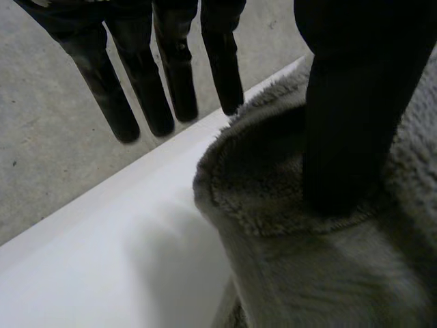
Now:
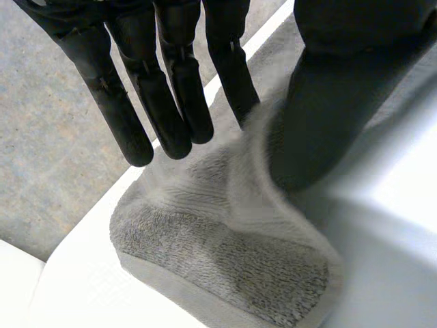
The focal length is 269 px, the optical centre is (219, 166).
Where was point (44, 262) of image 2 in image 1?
out of view
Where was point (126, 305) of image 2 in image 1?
out of view
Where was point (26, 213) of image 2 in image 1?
out of view
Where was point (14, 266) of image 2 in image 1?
out of view
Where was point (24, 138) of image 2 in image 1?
out of view
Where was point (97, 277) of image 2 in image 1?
out of view
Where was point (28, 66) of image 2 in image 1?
out of view
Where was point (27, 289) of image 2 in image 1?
out of view
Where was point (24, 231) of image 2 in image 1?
out of view
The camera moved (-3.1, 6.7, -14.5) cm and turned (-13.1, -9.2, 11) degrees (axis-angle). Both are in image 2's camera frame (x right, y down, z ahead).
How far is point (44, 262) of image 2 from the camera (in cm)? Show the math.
Match in image 1: out of view, so can't triangulate
Depth by eye ≈ 61.0 cm
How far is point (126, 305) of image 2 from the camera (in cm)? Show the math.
Match in image 1: out of view, so can't triangulate
Depth by eye ≈ 24.1 cm
